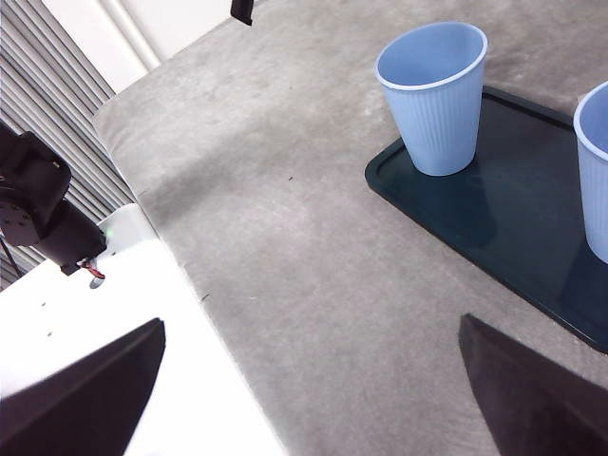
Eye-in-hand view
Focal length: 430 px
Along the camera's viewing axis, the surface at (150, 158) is 23.7in out.
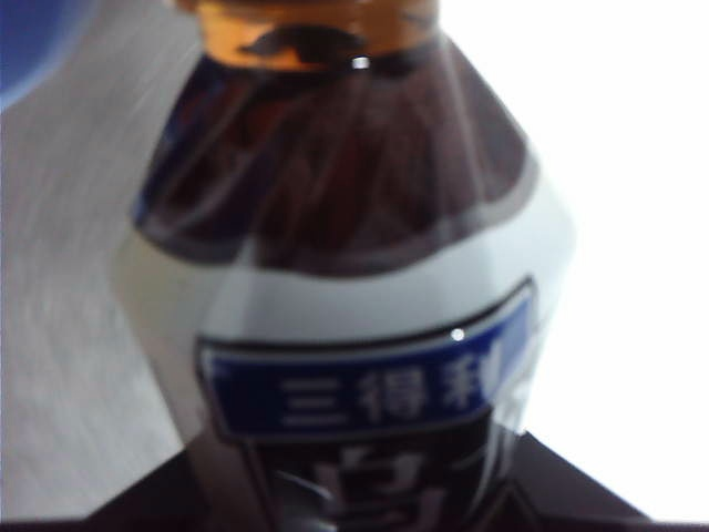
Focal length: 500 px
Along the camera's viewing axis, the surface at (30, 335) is 10.3in out.
